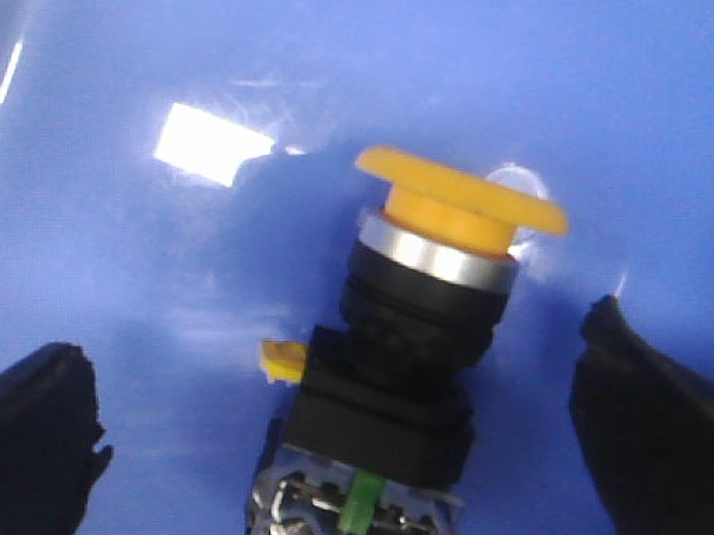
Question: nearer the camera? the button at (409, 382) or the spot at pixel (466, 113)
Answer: button at (409, 382)

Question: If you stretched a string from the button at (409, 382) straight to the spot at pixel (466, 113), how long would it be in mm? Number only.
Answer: 57

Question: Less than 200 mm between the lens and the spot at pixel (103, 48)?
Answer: Yep

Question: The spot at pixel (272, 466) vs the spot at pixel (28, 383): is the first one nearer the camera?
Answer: Nope

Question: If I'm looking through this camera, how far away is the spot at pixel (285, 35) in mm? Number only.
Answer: 140

